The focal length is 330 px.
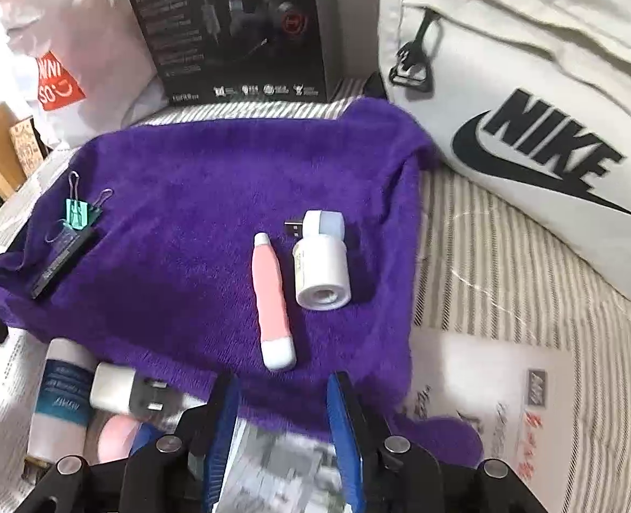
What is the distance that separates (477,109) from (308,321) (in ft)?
0.59

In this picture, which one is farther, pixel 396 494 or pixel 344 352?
pixel 344 352

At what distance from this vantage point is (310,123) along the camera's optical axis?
9.78 inches

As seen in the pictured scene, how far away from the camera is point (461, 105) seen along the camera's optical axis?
0.20 meters

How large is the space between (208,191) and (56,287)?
0.15 metres

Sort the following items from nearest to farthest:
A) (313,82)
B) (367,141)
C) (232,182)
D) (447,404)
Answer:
(447,404)
(367,141)
(232,182)
(313,82)

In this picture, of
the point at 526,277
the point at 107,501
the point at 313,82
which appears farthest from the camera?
the point at 313,82

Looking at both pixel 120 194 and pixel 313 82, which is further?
pixel 313 82

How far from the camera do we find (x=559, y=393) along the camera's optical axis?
13.3 centimetres

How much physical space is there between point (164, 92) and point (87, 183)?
17.1 centimetres

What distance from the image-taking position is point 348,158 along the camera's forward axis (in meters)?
0.24

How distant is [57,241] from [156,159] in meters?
0.13

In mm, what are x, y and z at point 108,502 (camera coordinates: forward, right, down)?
(52, -50, 59)

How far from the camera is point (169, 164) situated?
0.939 ft

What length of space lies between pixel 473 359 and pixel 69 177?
37.6 cm

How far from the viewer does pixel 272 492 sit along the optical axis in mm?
129

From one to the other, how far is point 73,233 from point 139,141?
112mm

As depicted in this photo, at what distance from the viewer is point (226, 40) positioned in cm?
29.6

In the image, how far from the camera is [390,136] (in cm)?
22.7

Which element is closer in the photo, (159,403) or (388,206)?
(159,403)

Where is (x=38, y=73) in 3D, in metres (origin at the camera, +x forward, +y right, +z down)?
(0.265, -0.338, -0.252)

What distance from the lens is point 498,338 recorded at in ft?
0.55

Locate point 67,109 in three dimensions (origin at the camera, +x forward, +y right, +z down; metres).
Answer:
(0.302, -0.299, -0.198)
